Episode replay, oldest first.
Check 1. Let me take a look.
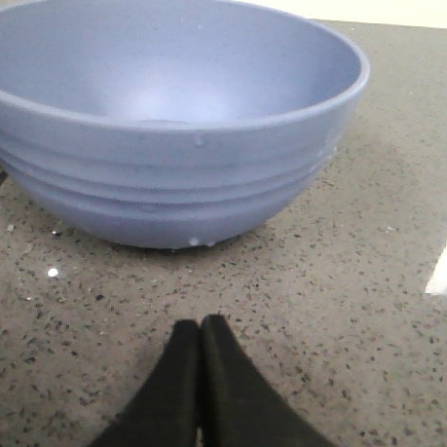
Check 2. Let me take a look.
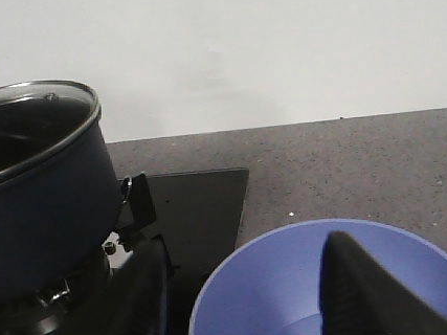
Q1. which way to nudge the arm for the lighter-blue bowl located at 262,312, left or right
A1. right

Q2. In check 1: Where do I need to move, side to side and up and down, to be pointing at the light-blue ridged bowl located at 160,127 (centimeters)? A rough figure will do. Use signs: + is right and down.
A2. -1, -5

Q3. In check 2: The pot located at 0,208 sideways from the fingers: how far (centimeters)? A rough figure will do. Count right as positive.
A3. -14

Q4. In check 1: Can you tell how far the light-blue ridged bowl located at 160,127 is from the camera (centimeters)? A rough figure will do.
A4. 12

